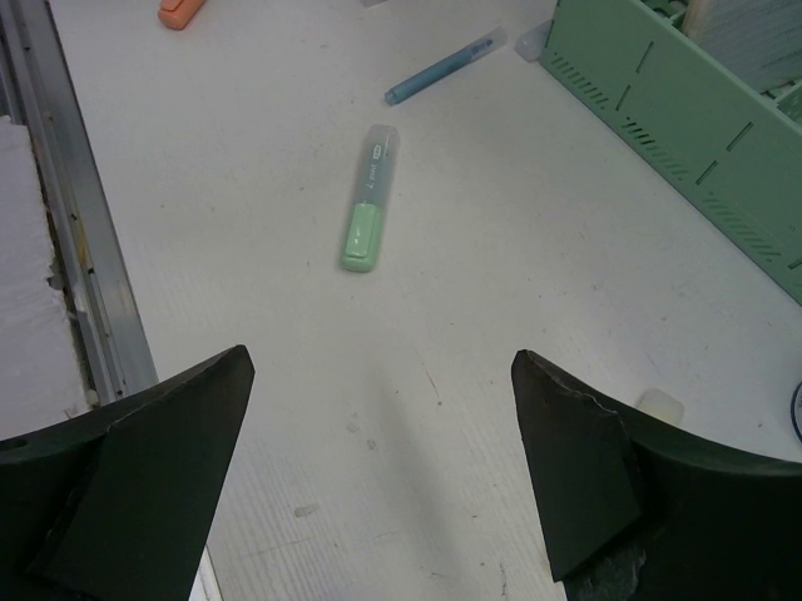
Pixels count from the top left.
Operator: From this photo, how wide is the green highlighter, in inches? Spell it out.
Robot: one inch
